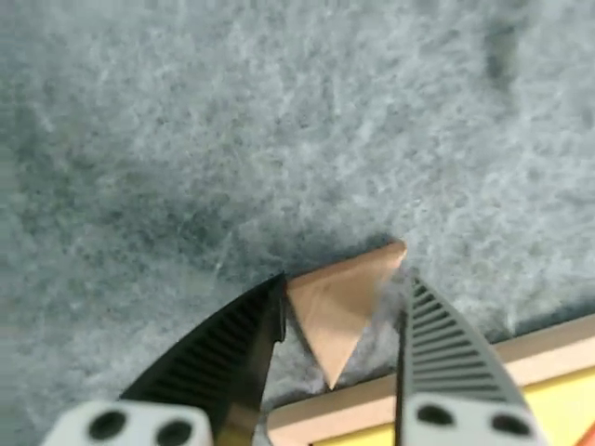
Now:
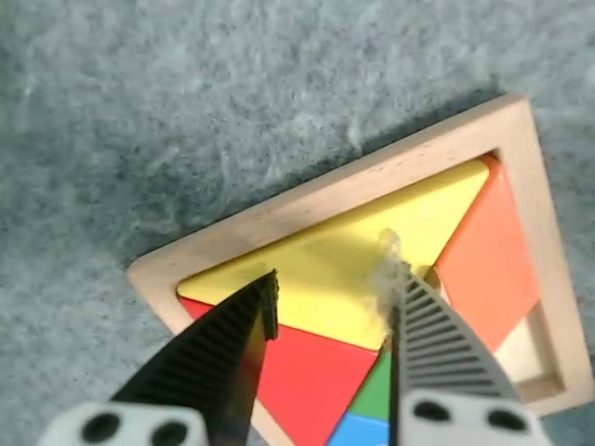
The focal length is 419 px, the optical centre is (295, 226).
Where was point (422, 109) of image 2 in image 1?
[575, 301]
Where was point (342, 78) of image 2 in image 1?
[505, 271]
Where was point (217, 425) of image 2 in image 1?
on the gripper
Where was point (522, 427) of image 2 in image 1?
on the gripper
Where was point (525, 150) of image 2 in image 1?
out of view
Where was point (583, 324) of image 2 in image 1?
out of view
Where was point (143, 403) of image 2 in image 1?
on the gripper
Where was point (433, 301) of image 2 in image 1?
on the gripper
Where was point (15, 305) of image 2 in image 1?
out of view
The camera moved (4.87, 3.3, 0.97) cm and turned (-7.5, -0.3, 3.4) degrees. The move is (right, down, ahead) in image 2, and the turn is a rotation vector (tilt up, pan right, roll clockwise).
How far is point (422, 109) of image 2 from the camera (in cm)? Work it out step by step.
Same point in image 1: (575, 301)
Lens distortion: small
Without the rotation = (575, 301) rotated by (7.5, 0.3, -3.4) degrees = (577, 229)
Shift in x = 577 - 422 = 155 px
Pixels from centre = 577 - 295 = 282 px
Depth = (focal length × move right - pixels from centre × move ahead) / shift = (419 × 4.87 - 282 × 0.97) / 155 = (2040.53 - 273.54) / 155 = 1766.99 / 155 = 11.4 cm
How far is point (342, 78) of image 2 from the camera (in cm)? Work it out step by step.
Same point in image 1: (505, 271)
Lens distortion: small
Without the rotation = (505, 271) rotated by (7.5, 0.3, -3.4) degrees = (508, 203)
Shift in x = 508 - 342 = 166 px
Pixels from centre = 508 - 295 = 213 px
Depth = (focal length × move right - pixels from centre × move ahead) / shift = (419 × 4.87 - 213 × 0.97) / 166 = (2040.53 - 206.61) / 166 = 1833.92 / 166 = 11.0 cm
